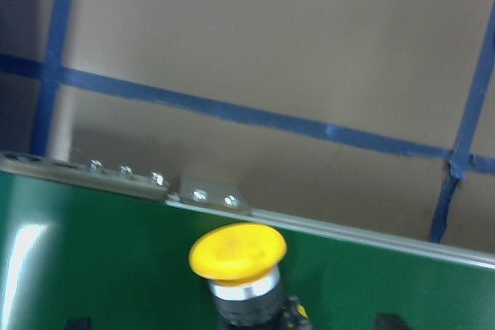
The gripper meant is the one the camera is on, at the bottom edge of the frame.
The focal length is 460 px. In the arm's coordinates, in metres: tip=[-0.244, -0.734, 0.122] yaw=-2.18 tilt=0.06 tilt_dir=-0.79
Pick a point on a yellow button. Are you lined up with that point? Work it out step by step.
Yellow button: at (237, 253)
Where the gripper would land: (221, 287)
Gap right in the image ≈ 0.007 m
Gap up in the image ≈ 0.015 m
Image right, in the arm's axes = (cos(yaw), sin(yaw)) = (cos(-2.18), sin(-2.18)) = (-0.572, -0.820)
Image up, in the arm's axes = (-sin(yaw), cos(yaw)) = (0.820, -0.572)
Move = gap right × image right + gap up × image up = 0.007 × (-0.572, -0.820) + 0.015 × (0.820, -0.572) = (0.008, -0.014) m
Goal = tip + move = (-0.244, -0.734) + (0.008, -0.014) = (-0.236, -0.748) m
Length of the move = √(0.008² + (-0.014)²) = 0.016 m
Lined up (within 0.02 m)? 0.016 < 0.02, so yes
